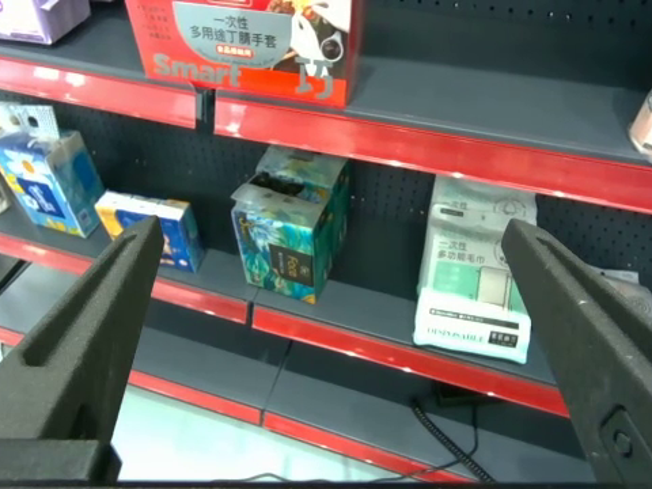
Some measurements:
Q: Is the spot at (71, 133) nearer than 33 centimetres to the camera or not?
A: No.
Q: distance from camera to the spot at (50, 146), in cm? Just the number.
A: 70.8
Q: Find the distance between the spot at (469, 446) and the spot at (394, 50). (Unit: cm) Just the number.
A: 79.4
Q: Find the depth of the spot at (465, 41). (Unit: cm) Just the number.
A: 57.0
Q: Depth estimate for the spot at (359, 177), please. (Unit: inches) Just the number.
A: 33.0
